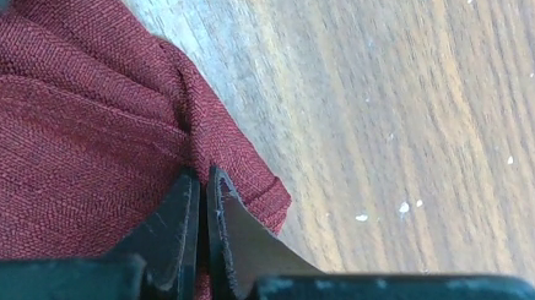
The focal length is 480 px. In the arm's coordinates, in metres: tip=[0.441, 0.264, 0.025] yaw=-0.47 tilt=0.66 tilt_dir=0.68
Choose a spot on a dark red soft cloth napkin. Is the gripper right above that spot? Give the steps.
Dark red soft cloth napkin: pixel (31, 132)
Going straight down, the gripper lands at: (193, 166)
Gap right in the image: about -0.048 m
Gap up in the image: about 0.022 m
Image right, in the arm's axes = (cos(yaw), sin(yaw)) = (cos(-0.47), sin(-0.47)) = (0.892, -0.453)
Image up, in the arm's axes = (-sin(yaw), cos(yaw)) = (0.453, 0.892)
Move = gap right * image right + gap up * image up = -0.048 * (0.892, -0.453) + 0.022 * (0.453, 0.892) = (-0.033, 0.041) m
Goal = tip + move = (0.441, 0.264) + (-0.033, 0.041) = (0.408, 0.305) m
Length of the move = sqrt((-0.033)^2 + 0.041^2) = 0.053 m
Lined up (within 0.02 m)? 0.053 >= 0.02, so no
